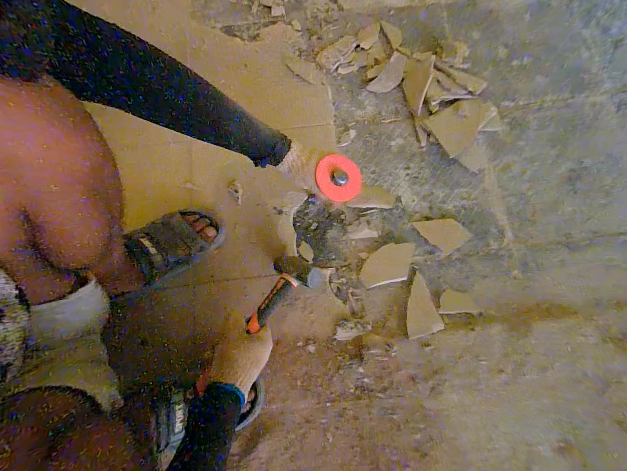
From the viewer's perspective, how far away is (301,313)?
20.31 inches

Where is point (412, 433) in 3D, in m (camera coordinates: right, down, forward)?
(0.170, 0.339, 0.457)

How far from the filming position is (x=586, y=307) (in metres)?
0.51

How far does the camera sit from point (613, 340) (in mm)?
487

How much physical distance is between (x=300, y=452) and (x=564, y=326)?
0.53m

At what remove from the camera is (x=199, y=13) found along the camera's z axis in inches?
25.98

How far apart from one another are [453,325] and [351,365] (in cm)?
20.5

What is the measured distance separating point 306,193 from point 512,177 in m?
0.45

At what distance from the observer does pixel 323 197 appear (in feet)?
1.85

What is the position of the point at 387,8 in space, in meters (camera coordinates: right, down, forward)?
(0.185, -0.565, 0.664)

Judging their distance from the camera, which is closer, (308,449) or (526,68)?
(308,449)

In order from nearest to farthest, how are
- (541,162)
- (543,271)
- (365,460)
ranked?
(365,460) → (543,271) → (541,162)

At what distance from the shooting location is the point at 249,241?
542mm

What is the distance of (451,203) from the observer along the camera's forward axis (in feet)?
1.85

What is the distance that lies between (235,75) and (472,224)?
2.027ft

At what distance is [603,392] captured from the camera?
45.4cm

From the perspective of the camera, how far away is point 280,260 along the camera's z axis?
537mm

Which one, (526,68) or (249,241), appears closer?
(249,241)

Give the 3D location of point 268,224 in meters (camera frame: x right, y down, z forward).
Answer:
(-0.093, -0.023, 0.558)

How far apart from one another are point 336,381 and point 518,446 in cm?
32.2

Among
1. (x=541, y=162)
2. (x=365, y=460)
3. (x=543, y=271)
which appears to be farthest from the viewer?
(x=541, y=162)

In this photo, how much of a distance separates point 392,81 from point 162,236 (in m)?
0.59

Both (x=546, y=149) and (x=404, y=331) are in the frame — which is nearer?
(x=404, y=331)
